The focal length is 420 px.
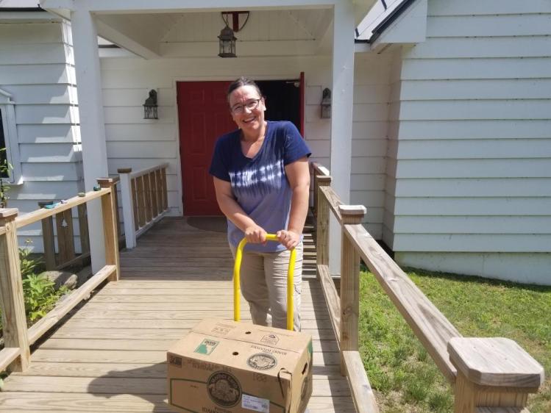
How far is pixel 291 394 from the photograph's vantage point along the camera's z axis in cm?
146

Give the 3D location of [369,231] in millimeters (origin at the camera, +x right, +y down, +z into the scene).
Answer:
(1376, 371, 6095)

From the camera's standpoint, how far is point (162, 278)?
412cm

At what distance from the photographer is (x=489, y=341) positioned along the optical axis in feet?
2.88

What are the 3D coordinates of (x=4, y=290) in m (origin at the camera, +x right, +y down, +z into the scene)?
(-1.56, 0.48, 2.39)

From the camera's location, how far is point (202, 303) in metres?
3.51

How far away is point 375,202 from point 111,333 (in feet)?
13.4

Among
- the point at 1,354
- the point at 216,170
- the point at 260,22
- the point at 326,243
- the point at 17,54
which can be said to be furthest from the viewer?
the point at 260,22

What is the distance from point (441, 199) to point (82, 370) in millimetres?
4375

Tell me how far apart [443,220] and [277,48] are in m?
3.26

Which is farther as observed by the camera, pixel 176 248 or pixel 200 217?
pixel 200 217

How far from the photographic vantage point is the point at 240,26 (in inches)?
229

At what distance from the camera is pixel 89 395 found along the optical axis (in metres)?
2.27

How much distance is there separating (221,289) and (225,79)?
345 cm

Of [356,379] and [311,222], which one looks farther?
[311,222]

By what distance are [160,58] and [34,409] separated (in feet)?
16.3

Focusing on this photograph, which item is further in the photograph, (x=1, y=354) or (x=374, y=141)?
(x=374, y=141)

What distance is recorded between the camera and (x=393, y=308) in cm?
419

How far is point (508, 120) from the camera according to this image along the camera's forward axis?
4.98 m

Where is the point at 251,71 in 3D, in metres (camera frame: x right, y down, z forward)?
(-0.34, -1.94, 5.99)

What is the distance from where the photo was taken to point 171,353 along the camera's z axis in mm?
1568

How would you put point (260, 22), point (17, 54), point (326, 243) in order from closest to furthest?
point (326, 243) < point (17, 54) < point (260, 22)

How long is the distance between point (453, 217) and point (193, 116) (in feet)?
12.8
